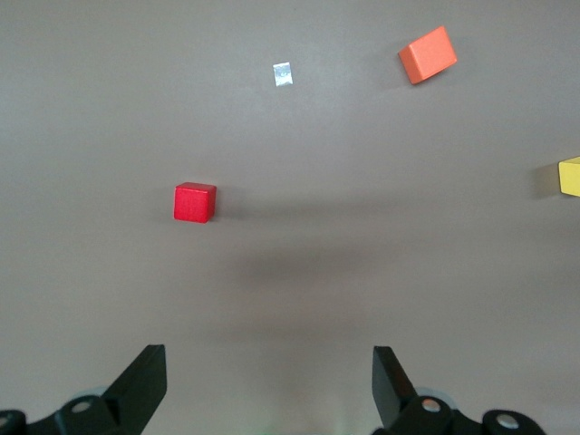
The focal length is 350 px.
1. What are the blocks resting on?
A plain gray surface
2. Camera-to-spot at pixel x=322, y=79 range? Measure in centimetres.
50 cm
3. What's the range from the camera to the orange-red cube at pixel x=428, y=54? Measure in centimetres.
45 cm
4. So how far away from us is the red cube at pixel x=196, y=201 in this picture? Measure in centimetres.
51 cm
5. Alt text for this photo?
Colored blocks and a small shiny square lie on a plain gray surface in front of two black gripper fingers.
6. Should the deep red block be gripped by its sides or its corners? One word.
Sides
